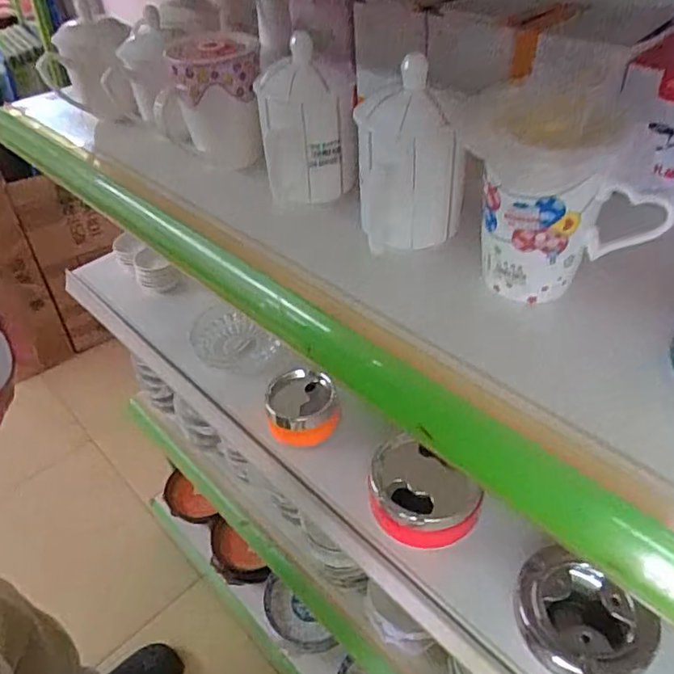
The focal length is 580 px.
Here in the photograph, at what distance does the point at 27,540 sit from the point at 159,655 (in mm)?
578

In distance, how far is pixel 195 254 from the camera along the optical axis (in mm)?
540

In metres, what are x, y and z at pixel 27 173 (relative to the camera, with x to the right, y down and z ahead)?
(-0.893, -0.471, 1.661)

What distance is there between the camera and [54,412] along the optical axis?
177.9cm

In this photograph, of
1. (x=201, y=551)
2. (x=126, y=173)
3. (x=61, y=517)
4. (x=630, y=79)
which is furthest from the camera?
(x=61, y=517)

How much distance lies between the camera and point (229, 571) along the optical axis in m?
1.21

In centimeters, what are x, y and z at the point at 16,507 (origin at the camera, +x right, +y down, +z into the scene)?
(-90.8, 48.4, 163.3)

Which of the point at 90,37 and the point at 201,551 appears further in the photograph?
the point at 201,551

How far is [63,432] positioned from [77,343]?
41.1cm

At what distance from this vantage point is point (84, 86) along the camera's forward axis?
2.293 ft

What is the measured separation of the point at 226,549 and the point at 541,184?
1075 millimetres

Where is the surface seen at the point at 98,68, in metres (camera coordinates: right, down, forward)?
(-0.265, -0.298, 0.640)

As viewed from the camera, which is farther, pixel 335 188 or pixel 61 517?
pixel 61 517

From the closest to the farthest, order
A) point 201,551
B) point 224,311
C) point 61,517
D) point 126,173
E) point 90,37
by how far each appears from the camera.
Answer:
point 126,173 < point 90,37 < point 224,311 < point 201,551 < point 61,517

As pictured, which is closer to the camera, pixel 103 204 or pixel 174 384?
pixel 103 204

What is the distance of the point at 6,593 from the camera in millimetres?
666

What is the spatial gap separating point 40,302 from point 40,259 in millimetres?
170

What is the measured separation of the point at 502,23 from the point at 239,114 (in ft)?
0.89

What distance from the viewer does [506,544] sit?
59.2 centimetres

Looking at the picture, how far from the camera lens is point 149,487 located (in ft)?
5.25

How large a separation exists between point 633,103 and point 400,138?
20.8 cm

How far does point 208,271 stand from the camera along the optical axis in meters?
0.53

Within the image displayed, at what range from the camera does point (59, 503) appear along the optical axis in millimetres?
1638
